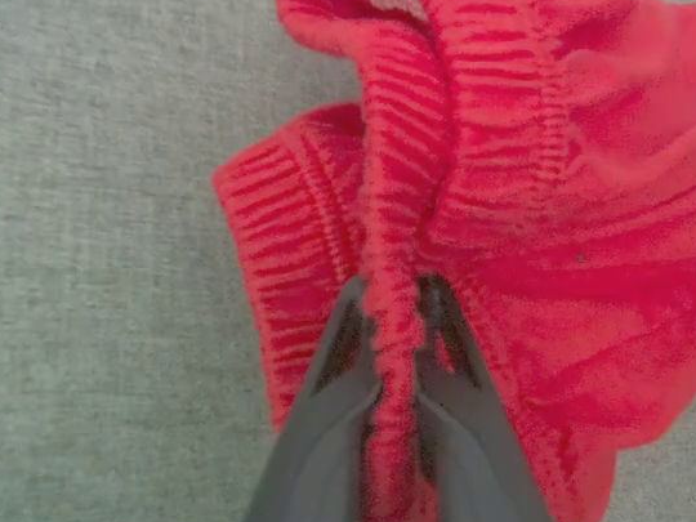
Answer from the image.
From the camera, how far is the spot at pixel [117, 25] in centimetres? Around 12.4 cm.
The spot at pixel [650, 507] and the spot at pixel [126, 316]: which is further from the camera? The spot at pixel [650, 507], it's more distant.
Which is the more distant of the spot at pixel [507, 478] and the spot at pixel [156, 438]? It would be the spot at pixel [156, 438].
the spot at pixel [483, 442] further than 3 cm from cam yes
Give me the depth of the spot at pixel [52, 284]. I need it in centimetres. I'd say 11.3 cm.
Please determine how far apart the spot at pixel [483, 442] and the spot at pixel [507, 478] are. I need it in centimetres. 0.5 cm or so.
